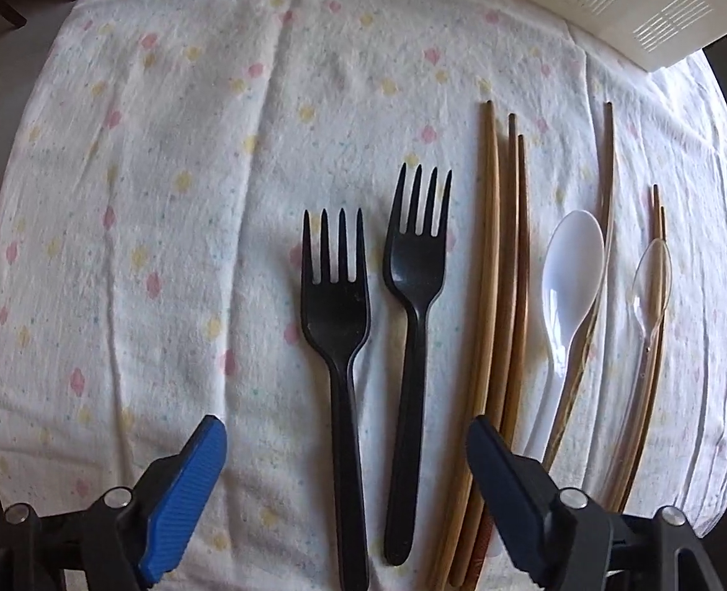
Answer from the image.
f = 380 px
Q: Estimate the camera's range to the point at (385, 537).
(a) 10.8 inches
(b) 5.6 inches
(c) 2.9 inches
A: b
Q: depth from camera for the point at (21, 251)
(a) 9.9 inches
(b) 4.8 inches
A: b
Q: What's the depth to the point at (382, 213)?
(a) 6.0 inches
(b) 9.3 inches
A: a
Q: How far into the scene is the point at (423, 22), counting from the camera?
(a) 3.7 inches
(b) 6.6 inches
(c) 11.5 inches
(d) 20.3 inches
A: b
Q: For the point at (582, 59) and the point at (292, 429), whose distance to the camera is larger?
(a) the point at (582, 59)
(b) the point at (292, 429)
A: a
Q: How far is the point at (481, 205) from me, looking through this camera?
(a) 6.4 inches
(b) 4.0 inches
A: a
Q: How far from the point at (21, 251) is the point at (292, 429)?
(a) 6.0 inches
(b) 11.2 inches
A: a
